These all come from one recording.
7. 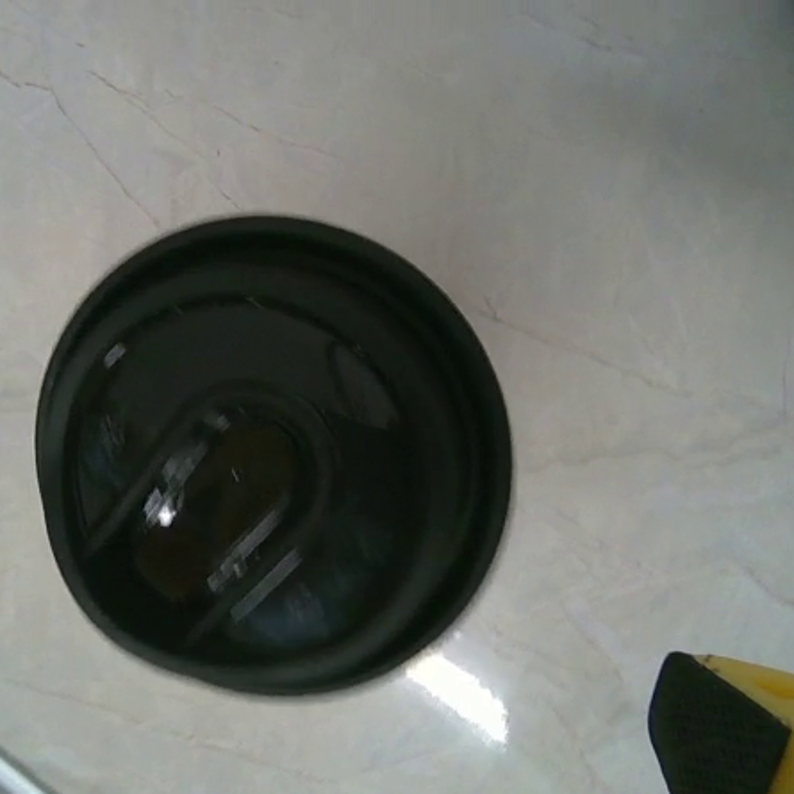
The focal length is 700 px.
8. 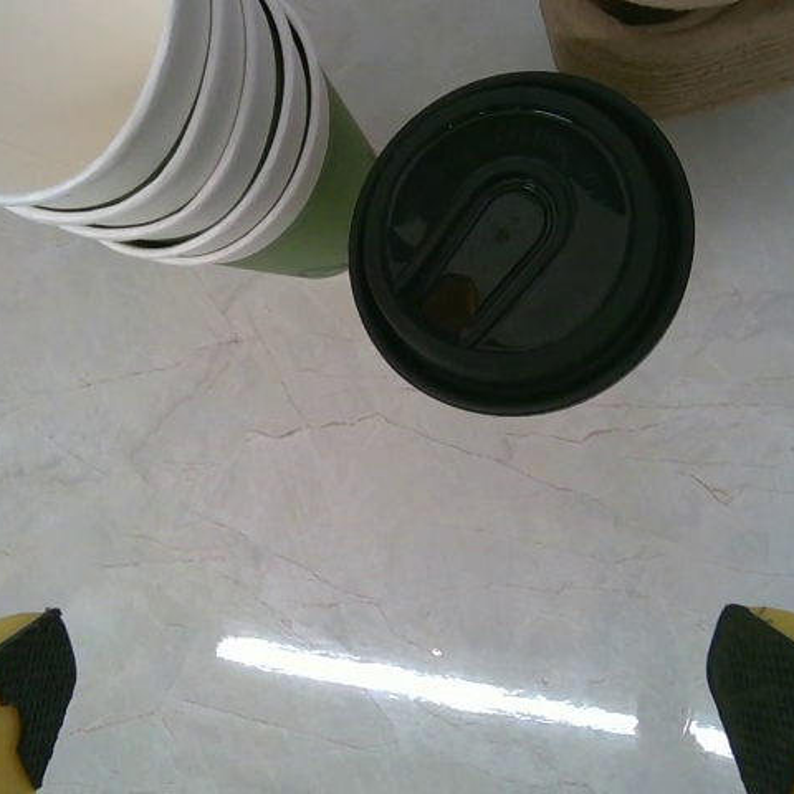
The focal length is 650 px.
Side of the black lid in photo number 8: right.
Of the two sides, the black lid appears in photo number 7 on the left.
